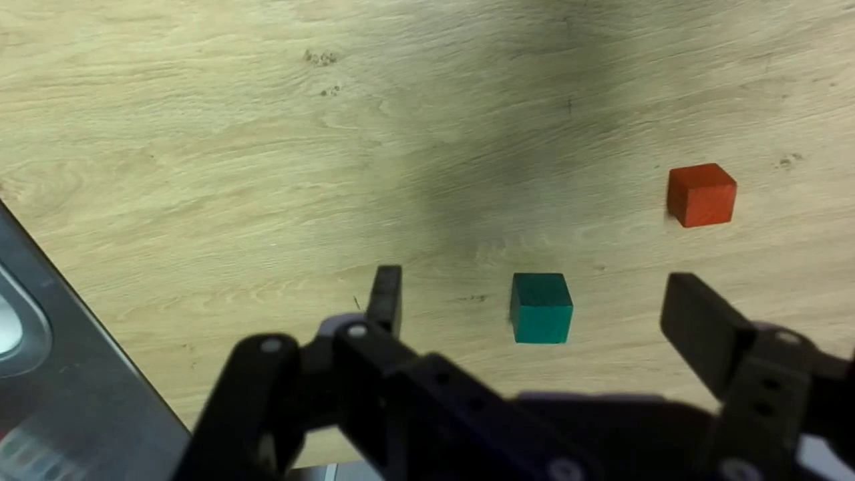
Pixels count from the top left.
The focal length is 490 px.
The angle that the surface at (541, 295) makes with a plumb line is 0 degrees.
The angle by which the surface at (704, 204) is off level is 8 degrees.
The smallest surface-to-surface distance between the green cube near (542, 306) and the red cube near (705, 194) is 113 mm.
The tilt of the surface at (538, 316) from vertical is 79 degrees.
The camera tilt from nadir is 34 degrees.
